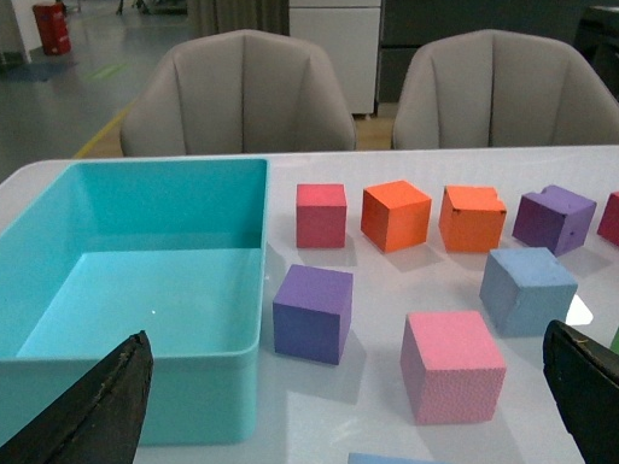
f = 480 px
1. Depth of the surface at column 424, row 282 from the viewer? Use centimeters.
Estimated at 53.3 cm.
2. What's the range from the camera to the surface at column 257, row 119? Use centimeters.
Around 104.6 cm.
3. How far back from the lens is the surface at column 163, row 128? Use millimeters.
The surface at column 163, row 128 sits about 992 mm away.
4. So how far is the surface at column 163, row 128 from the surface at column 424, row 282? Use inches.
Close to 27.0 in.
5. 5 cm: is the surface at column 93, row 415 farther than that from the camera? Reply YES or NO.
YES
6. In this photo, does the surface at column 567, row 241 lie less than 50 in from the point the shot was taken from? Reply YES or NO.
YES
